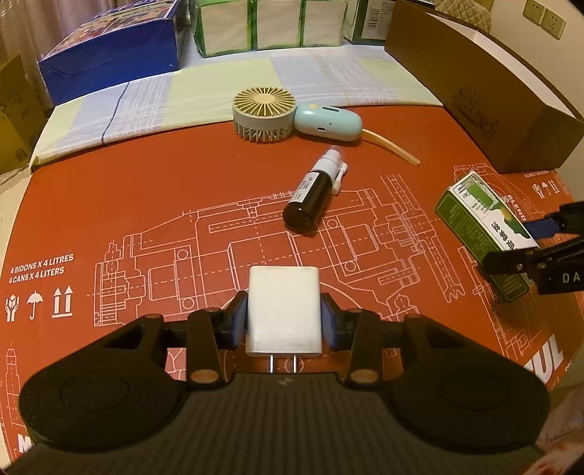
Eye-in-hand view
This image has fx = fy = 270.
The spot at 434,290 is how far from the camera? Tell me briefly.
I'd say 181 mm.
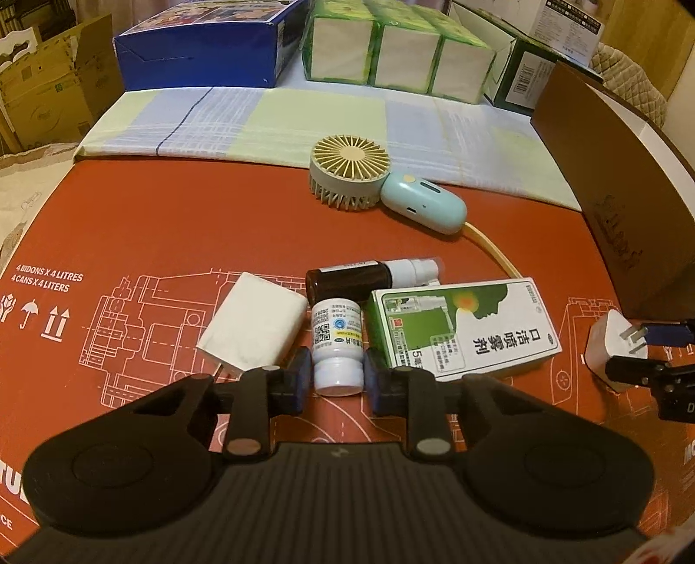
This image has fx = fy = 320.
The spot at 391,296 is how far from the camera? Tell me briefly.
I'd say 170 mm.
